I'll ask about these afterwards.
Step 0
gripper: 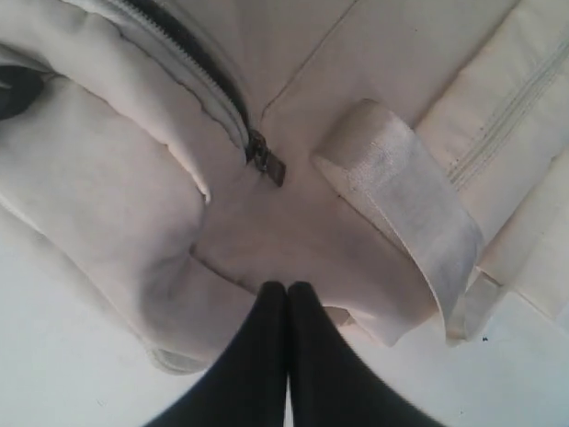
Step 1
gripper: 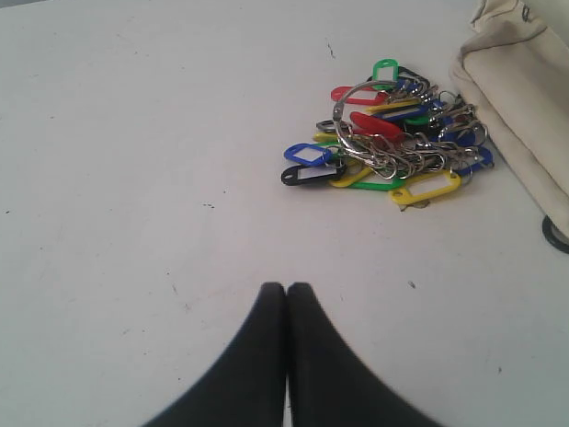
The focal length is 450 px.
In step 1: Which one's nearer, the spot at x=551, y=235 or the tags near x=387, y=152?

spot at x=551, y=235

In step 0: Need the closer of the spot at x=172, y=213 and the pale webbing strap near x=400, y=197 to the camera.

spot at x=172, y=213

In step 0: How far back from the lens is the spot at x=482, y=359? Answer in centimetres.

30.1

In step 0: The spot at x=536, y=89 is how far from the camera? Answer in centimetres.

25.9

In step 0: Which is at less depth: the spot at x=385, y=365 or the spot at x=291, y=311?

spot at x=291, y=311

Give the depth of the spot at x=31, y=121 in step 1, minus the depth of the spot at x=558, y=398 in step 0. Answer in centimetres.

11.8

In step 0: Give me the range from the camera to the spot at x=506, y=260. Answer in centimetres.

30.6

